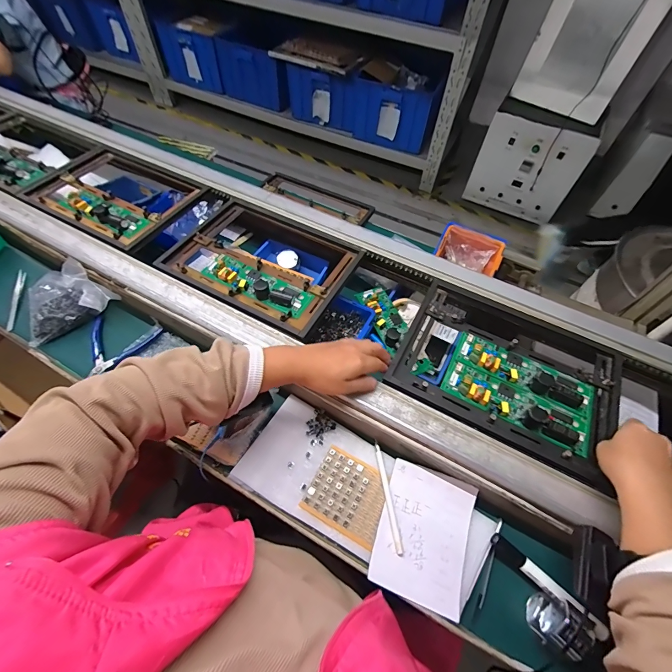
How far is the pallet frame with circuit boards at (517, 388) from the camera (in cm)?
51.1
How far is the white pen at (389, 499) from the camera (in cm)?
42.2
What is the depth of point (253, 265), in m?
0.582
